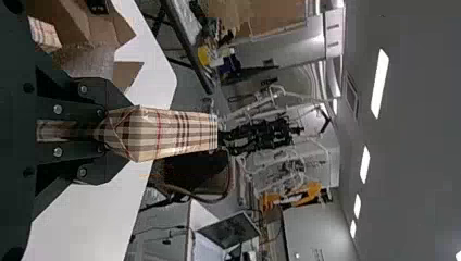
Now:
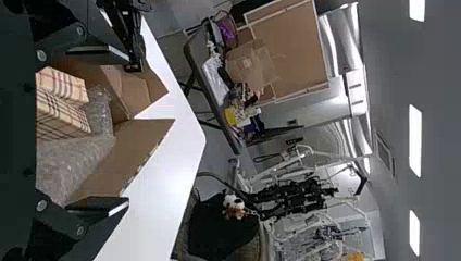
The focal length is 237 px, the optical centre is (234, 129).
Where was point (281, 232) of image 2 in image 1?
[251, 166]
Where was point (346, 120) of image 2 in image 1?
[321, 61]
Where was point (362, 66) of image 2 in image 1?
[343, 5]
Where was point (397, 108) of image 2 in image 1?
[368, 53]
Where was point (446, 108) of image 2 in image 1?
[410, 54]
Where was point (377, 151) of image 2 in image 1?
[346, 94]
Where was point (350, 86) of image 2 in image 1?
[328, 26]
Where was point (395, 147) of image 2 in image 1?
[361, 90]
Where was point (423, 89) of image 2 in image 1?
[395, 34]
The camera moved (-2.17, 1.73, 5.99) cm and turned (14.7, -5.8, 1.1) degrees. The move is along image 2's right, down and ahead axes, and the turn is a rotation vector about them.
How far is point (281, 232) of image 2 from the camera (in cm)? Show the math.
Same point in image 1: (251, 166)
Lens distortion: small
Without the rotation = (251, 166) rotated by (-14.7, 5.8, -1.1) degrees = (279, 233)
Disparity in x = 279 − 281 = -2 px, too small to triangulate
Estimated depth ≈ 465.0 cm
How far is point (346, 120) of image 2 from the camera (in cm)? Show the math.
Same point in image 1: (321, 61)
Lens distortion: small
Without the rotation = (321, 61) rotated by (-14.7, 5.8, -1.1) degrees = (344, 120)
Disparity in x = 344 − 346 = -2 px, too small to triangulate
Estimated depth ≈ 450.2 cm
